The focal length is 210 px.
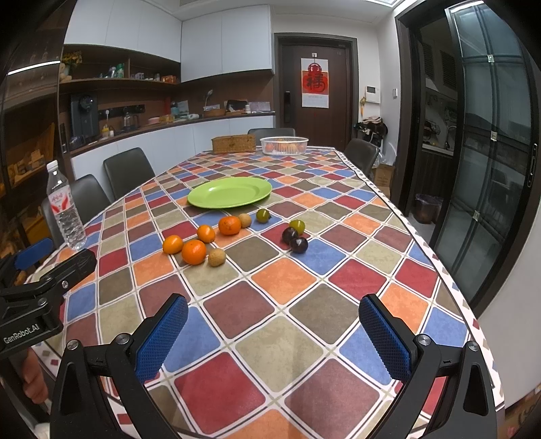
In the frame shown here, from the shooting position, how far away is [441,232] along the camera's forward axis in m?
1.189

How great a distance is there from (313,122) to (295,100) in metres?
0.367

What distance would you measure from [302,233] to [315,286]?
0.121m

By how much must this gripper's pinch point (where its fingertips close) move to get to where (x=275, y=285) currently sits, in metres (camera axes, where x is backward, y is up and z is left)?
(-0.139, -0.032, -0.001)

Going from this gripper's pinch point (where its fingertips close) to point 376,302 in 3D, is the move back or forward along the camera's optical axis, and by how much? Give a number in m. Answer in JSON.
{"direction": "back", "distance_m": 0.037}

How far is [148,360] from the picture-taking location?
5.9 centimetres

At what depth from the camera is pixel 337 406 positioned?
0.429 feet

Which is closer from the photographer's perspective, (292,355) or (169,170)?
(292,355)

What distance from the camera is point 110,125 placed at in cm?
118.4

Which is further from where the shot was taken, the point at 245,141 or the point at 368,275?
the point at 245,141

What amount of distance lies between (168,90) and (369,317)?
278.7 cm

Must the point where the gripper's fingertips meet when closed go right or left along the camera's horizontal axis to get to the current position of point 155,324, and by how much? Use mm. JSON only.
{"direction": "left", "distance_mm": 52}

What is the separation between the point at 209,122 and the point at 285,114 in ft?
3.088

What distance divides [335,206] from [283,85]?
2.362m

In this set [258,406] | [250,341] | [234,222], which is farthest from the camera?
[234,222]

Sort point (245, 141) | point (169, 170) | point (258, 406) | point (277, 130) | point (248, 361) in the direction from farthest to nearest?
1. point (277, 130)
2. point (245, 141)
3. point (169, 170)
4. point (248, 361)
5. point (258, 406)

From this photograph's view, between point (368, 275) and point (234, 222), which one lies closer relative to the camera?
point (368, 275)

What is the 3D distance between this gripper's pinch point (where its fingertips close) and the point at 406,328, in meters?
0.082

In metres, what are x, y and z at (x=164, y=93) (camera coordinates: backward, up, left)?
(-1.826, 1.664, 1.310)

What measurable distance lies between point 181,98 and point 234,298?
273.5 centimetres

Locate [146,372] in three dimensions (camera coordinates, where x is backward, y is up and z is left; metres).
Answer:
(-0.056, -0.054, 0.049)

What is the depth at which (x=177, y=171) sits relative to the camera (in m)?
0.856

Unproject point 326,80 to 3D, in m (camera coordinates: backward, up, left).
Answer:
(-1.987, 1.863, -0.642)

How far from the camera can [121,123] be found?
131.8 cm

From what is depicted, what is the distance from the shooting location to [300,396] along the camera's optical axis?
143 millimetres

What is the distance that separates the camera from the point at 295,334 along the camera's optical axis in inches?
7.99

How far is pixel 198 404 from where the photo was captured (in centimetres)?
13.2
